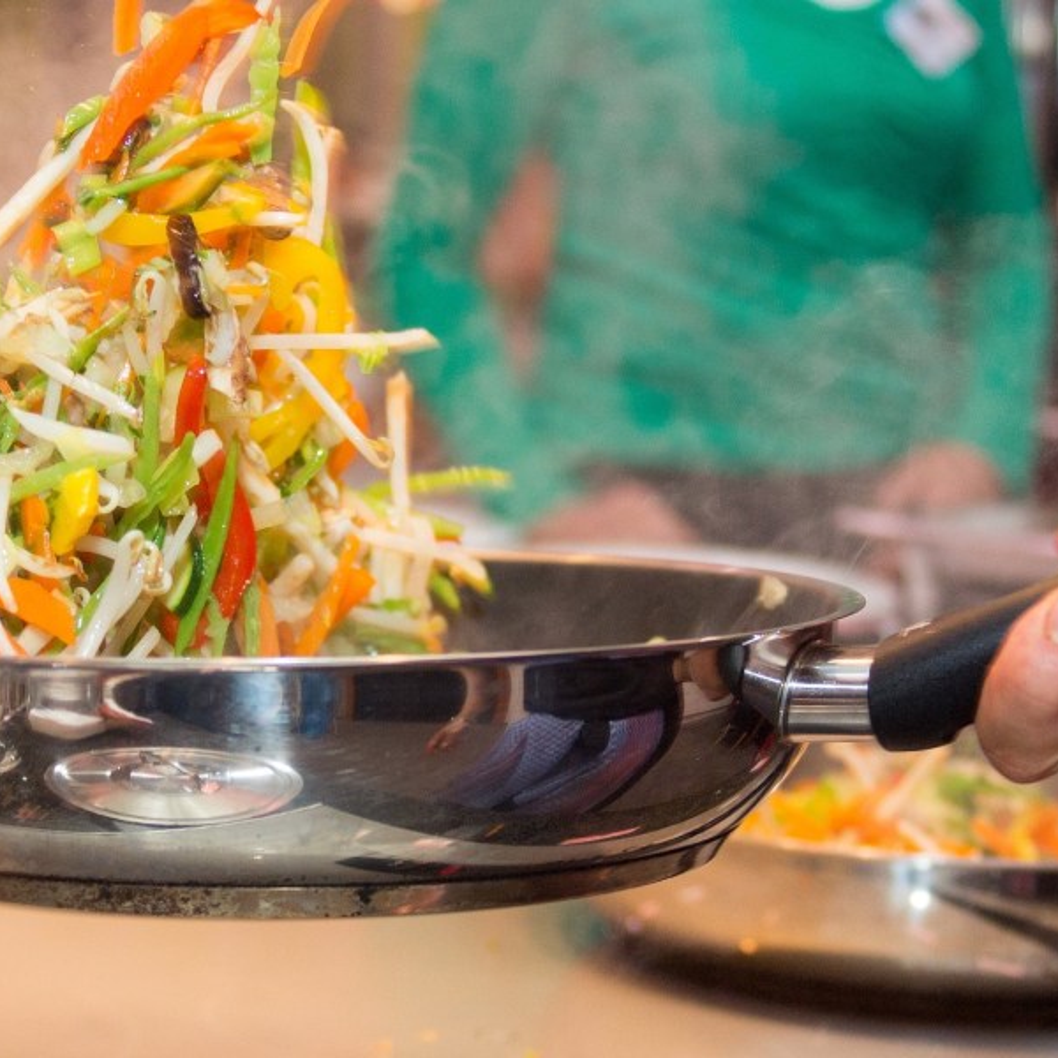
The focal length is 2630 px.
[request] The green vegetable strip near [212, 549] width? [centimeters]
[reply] 0.6 centimeters
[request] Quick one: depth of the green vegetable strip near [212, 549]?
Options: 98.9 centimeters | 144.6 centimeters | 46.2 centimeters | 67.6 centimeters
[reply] 67.6 centimeters
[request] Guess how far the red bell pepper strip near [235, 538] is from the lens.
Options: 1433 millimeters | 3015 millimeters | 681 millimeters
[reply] 681 millimeters
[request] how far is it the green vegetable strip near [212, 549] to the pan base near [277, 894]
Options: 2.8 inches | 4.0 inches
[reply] 4.0 inches
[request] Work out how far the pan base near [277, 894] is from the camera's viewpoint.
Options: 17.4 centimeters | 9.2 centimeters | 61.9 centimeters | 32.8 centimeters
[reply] 61.9 centimeters
